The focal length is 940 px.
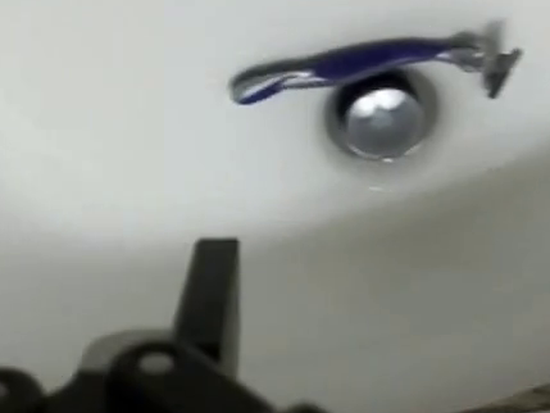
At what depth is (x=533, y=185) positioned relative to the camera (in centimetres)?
45.9

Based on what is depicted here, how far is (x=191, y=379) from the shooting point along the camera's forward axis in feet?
0.38

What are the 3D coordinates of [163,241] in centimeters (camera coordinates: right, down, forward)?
(-5.1, 1.6, 43.7)

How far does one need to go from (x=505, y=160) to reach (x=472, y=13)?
0.274ft

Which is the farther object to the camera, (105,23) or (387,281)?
(387,281)

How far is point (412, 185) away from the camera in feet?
1.51

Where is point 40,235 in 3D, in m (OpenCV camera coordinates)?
(-0.096, 0.012, 0.395)

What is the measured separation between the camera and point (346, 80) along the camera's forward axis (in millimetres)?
414

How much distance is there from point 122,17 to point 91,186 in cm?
7.7

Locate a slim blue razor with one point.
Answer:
(378, 58)

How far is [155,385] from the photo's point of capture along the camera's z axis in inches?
4.43

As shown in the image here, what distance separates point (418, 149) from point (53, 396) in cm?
34.9

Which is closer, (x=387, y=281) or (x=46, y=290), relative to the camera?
(x=46, y=290)

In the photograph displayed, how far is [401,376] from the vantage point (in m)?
0.40

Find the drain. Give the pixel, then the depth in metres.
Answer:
[382, 126], 0.437 metres

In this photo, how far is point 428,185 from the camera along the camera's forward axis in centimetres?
46.1

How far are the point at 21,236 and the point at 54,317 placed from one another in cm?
3.6

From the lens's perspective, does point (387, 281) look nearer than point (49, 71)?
No

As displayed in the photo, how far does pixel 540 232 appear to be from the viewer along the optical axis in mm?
453
